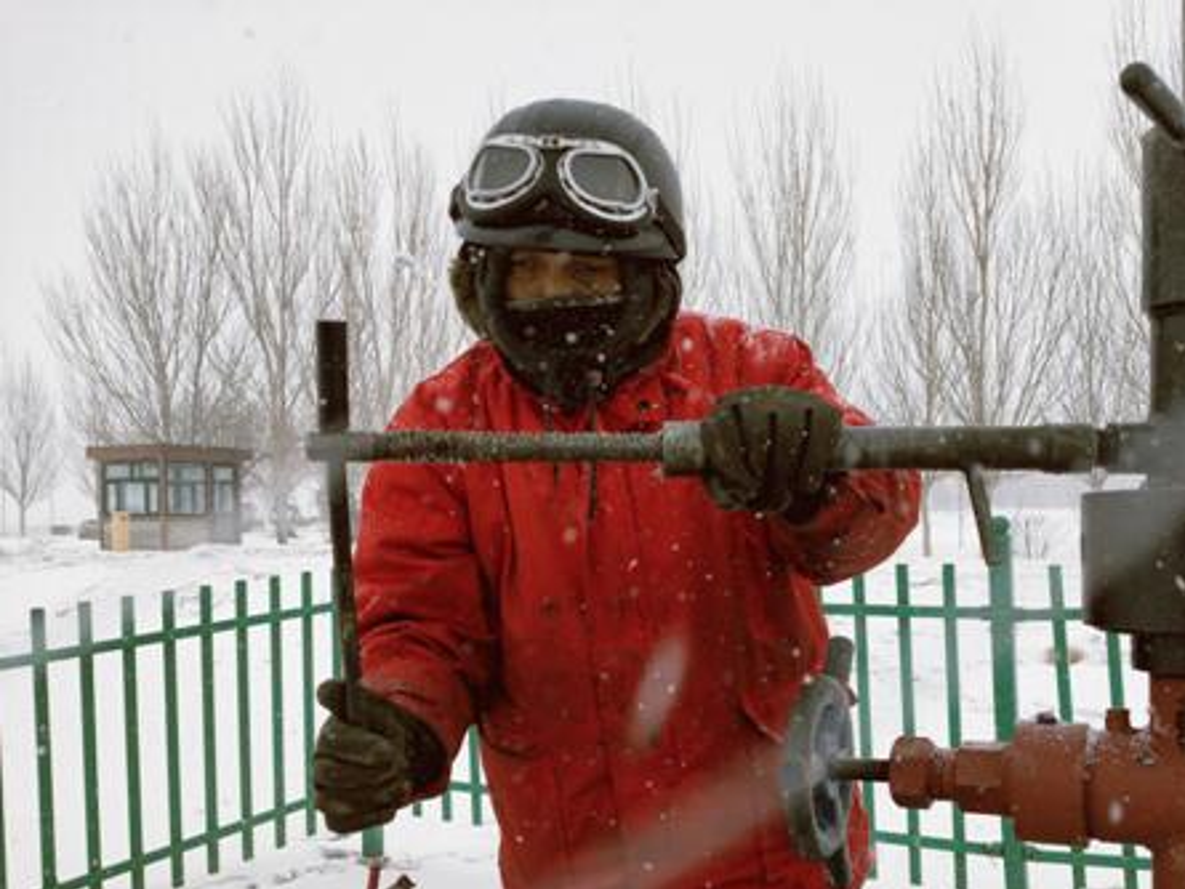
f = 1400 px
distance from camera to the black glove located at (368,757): 1.46m
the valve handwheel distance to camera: 1.25m
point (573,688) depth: 1.86m
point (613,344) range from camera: 1.90m
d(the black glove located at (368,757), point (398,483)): 0.51m
